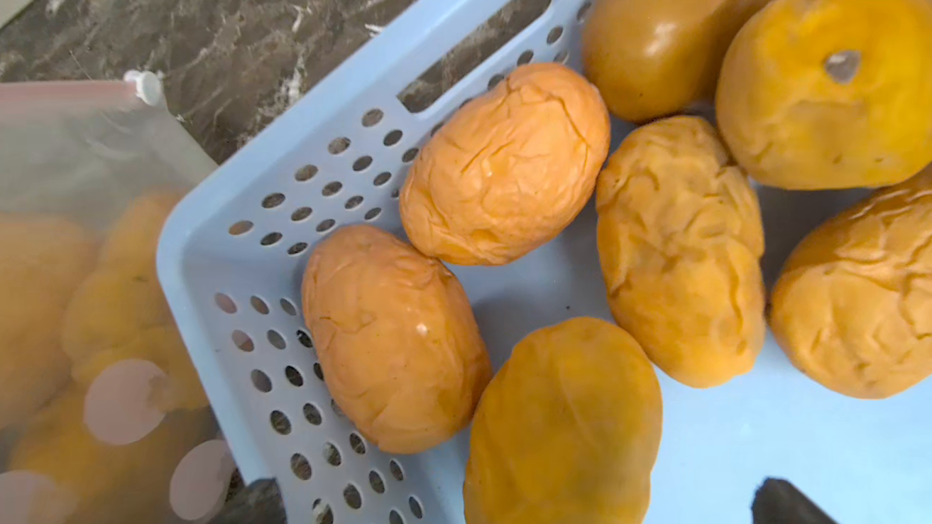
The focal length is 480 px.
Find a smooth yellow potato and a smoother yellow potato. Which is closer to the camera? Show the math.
Smooth yellow potato: at (500, 180), depth ≈ 16.4 cm
Smoother yellow potato: at (566, 426), depth ≈ 14.2 cm
Comparison: 14.2 < 16.4
Answer: smoother yellow potato
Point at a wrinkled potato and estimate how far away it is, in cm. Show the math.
Position in the image: (680, 225)
Opposite edges: (601, 264), (763, 241)
Apparent size = √((763 - 601)² + (264 - 241)²) = 164 px
Physical size ≈ 5.4 cm
Depth = focal length × physical size / apparent size = 480 × 5.4 / 164 = 15.8 cm
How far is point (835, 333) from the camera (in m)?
0.15
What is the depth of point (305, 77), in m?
0.26
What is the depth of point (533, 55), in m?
0.19
